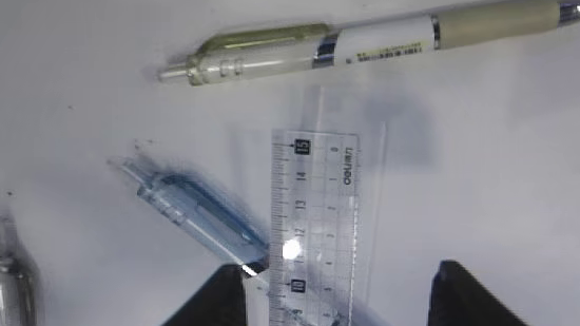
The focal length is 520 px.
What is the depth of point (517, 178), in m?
0.18
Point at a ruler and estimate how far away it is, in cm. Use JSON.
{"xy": [314, 165], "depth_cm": 16.9}
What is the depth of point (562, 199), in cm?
18.2
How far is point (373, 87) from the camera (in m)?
0.18
